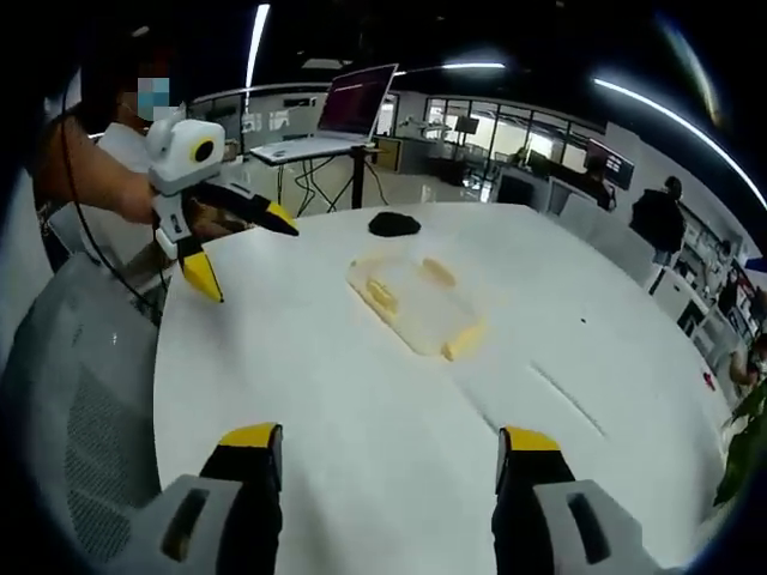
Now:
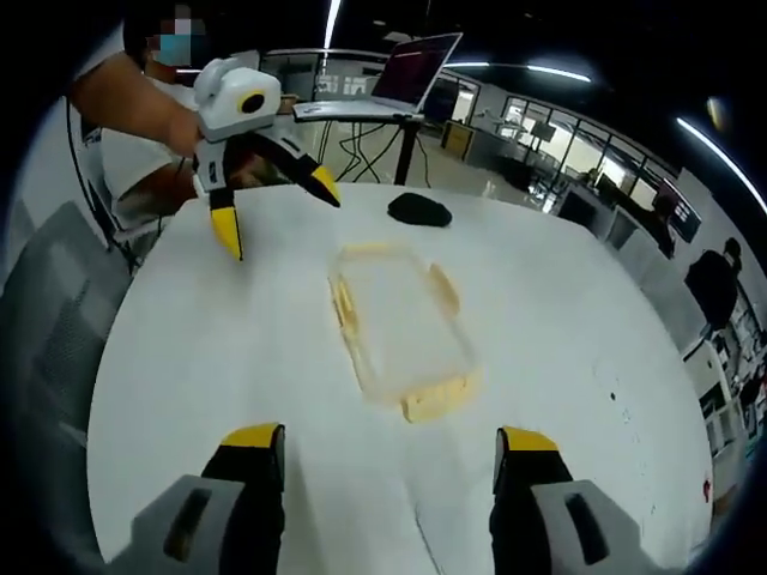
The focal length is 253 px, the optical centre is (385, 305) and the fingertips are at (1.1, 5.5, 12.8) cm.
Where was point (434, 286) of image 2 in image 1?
[429, 275]
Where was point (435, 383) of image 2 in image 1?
[459, 335]
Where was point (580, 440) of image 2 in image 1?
[580, 372]
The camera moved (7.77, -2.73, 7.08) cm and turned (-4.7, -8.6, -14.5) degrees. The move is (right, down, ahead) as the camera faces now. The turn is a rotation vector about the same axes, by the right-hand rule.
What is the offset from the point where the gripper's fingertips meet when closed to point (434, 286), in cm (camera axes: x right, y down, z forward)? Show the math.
Same point in image 1: (429, 275)
Lens distortion: small
Corrected for the turn = (429, 275) rotated by (4.7, 8.6, 14.5) degrees = (479, 270)
Shift in x = 479 - 434 = 45 px
Pixels from centre = 479 - 385 = 94 px
Depth = (focal length × move right - pixels from centre × move ahead) / shift = (253 × 7.77 - 94 × 7.08) / 45 = (1965.81 - 665.52) / 45 = 1300.29 / 45 = 28.9 cm
Right of the camera = (x - centre x) × depth / focal length = (434 - 385) × 28.9 / 253 = 5.6 cm
Down from the camera = (y - centre y) × depth / focal length = (286 - 305) × 28.9 / 253 = -2.2 cm
Offset = (right, down, depth) - fingertips = (5.6, -2.2, 28.9) - (1.1, 5.5, 12.8) = (4.5, -7.7, 16.1) cm
Between the fingers? no
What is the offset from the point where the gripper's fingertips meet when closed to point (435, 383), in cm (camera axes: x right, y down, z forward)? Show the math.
Same point in image 1: (459, 335)
Lens distortion: small
Corrected for the turn = (459, 335) rotated by (4.7, 8.6, 14.5) degrees = (493, 339)
Shift in x = 493 - 435 = 58 px
Pixels from centre = 493 - 385 = 108 px
Depth = (focal length × move right - pixels from centre × move ahead) / shift = (253 × 7.77 - 108 × 7.08) / 58 = (1965.81 - 764.64) / 58 = 1201.17 / 58 = 20.7 cm
Right of the camera ≈ 4.3 cm
Down from the camera ≈ 6.7 cm
Offset = (right, down, depth) - fingertips = (4.3, 6.7, 20.7) - (1.1, 5.5, 12.8) = (3.2, 1.2, 7.9) cm
Between the fingers? no
